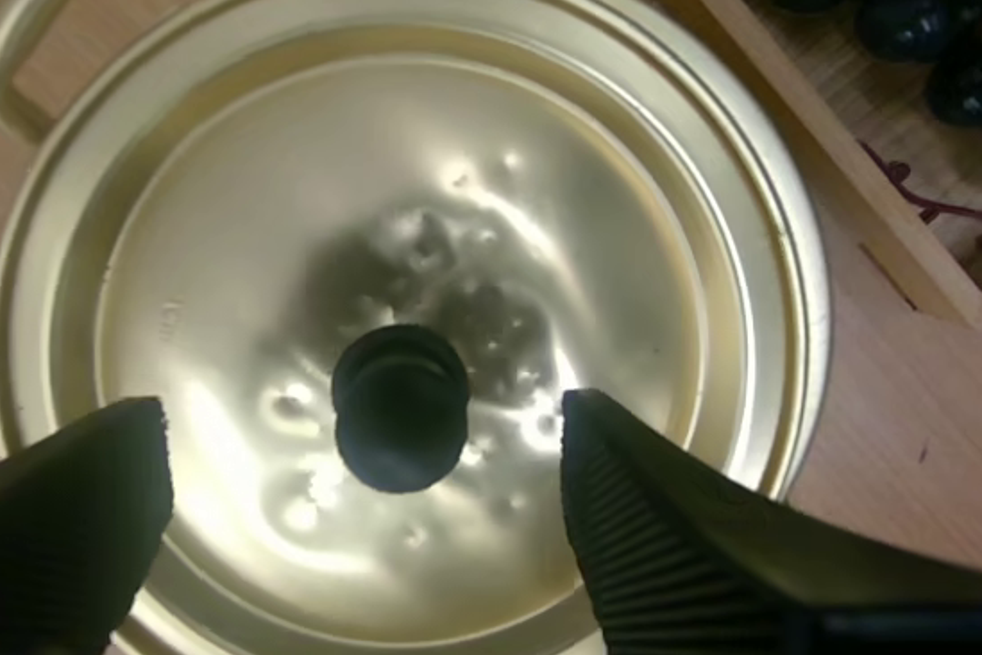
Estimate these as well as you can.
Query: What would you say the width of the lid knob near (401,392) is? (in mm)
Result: 23
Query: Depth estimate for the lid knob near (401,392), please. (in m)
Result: 0.122
